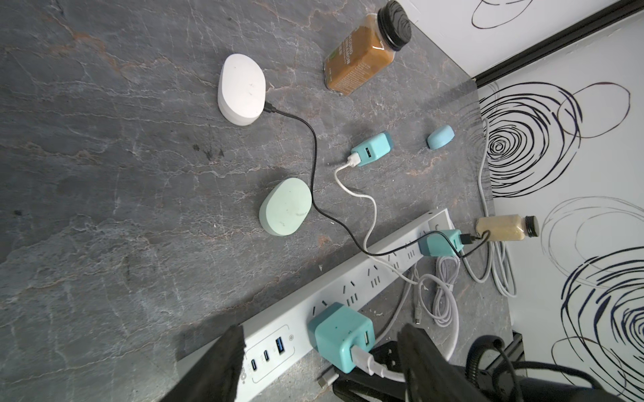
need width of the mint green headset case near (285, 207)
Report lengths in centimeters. Roughly 4 centimeters.
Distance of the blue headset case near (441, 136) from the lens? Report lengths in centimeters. Roughly 43 centimeters.
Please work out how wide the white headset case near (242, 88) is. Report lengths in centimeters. Roughly 4 centimeters.
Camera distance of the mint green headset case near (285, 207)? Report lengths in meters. Roughly 0.22 meters.
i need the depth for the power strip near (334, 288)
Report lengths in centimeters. Roughly 23 centimeters.
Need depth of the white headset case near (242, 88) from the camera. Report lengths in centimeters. Roughly 21 centimeters.
